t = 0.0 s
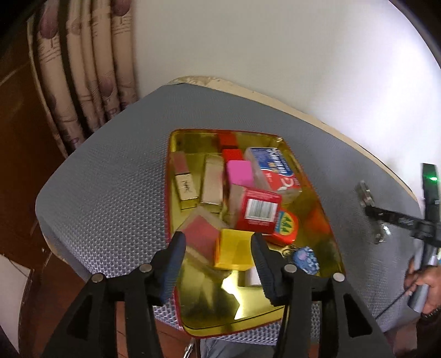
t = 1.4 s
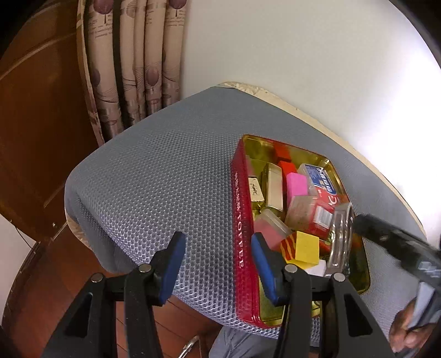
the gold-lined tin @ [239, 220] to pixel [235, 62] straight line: 59.0 cm
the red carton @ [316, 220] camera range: 16.8 cm
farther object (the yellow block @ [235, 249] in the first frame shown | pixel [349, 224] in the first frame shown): Pixel [349, 224] in the first frame shown
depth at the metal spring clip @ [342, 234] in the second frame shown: 15.9 cm
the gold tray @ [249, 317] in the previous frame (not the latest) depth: 14.5 cm
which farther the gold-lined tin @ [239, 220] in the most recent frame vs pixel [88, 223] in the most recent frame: Pixel [88, 223] in the most recent frame
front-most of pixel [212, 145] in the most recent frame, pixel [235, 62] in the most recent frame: Pixel [212, 145] in the most recent frame
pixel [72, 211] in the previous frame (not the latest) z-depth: 18.1 cm
